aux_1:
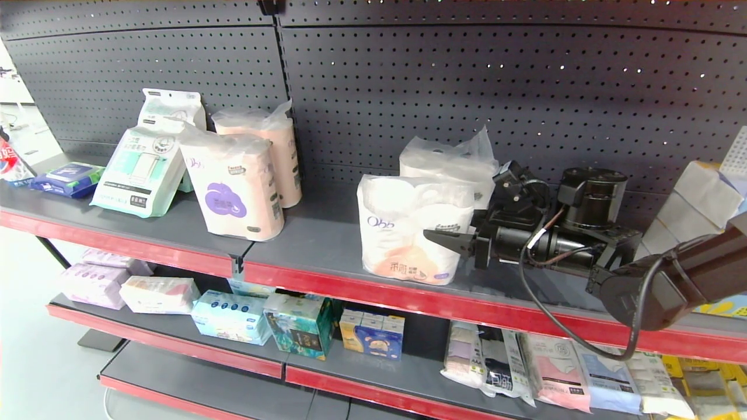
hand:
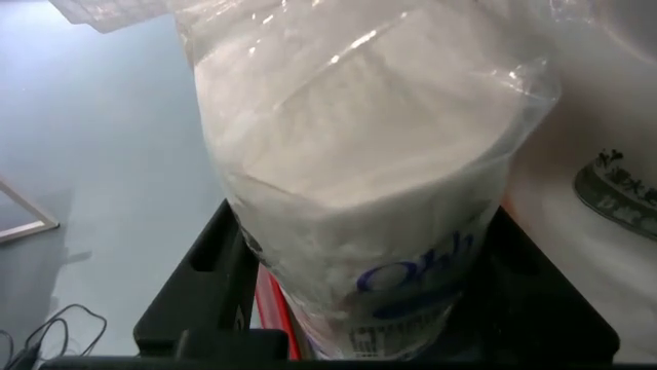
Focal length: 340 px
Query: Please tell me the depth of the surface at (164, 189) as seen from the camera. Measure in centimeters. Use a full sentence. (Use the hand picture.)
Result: The distance between the lens and the surface at (164, 189) is 138 cm.
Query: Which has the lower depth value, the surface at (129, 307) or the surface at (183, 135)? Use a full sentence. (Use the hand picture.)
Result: Looking at the surface at (129, 307) and the surface at (183, 135), what sits nearer the lens is the surface at (129, 307).
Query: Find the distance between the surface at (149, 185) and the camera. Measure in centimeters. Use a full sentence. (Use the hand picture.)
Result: The surface at (149, 185) sits 139 cm from the camera.
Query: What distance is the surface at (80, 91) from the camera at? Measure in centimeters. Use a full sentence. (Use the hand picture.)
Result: Looking through the camera, the surface at (80, 91) is about 177 cm away.
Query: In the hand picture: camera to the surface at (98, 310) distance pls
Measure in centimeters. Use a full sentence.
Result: The surface at (98, 310) has a depth from the camera of 110 cm.
